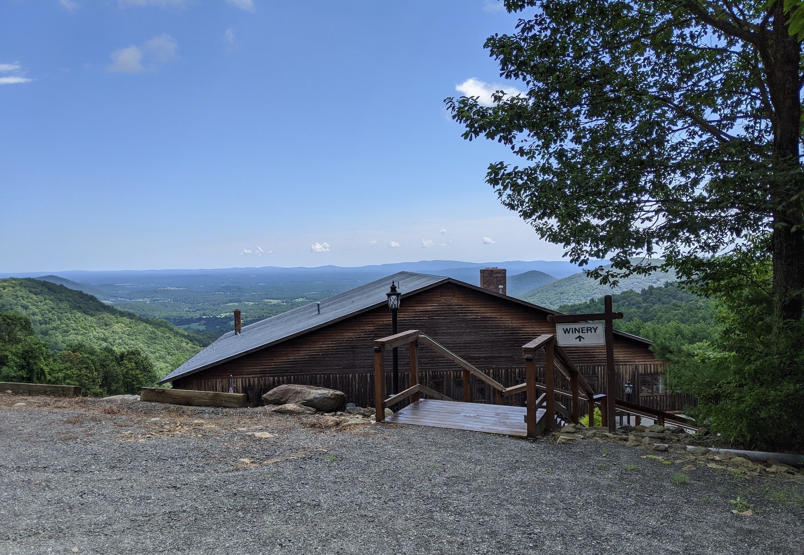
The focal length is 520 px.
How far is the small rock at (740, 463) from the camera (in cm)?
608.6
